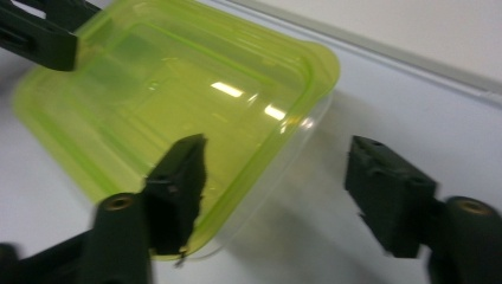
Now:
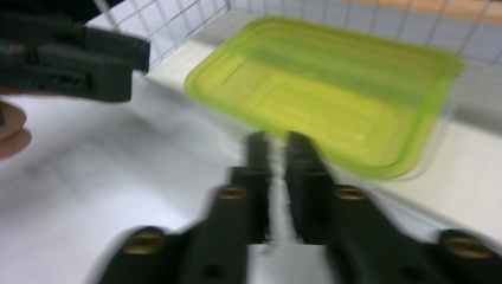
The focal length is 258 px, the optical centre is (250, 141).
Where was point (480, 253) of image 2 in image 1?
on the gripper
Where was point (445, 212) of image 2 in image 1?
[418, 51]
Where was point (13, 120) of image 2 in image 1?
out of view
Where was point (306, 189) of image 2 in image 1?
on the gripper
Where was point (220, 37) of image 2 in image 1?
out of view
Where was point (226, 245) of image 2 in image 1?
on the gripper
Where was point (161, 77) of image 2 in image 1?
out of view
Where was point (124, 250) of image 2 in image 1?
on the gripper
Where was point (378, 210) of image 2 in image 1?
on the gripper
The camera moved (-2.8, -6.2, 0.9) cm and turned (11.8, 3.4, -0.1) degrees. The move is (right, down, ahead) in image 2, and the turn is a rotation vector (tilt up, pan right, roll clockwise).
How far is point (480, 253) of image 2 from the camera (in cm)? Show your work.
Match in image 1: it moves with the camera, so can't triangulate
Estimated depth: about 5.3 cm
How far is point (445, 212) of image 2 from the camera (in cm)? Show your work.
Match in image 1: (418, 51)
Lens distortion: small
Without the rotation = (418, 51) rotated by (-11.8, -3.4, 0.1) degrees = (390, 110)
Shift in y = 110 - 212 = -102 px
Pixels from centre = 110 - 141 = -31 px
Depth = (focal length * move down - pixels from centre * move ahead) / shift = (258 * (-6.2) - (-31) * 0.9) / (-102) = (-1599.6 - (-27.9)) / (-102) = -1571.7 / (-102) = 15.4 cm
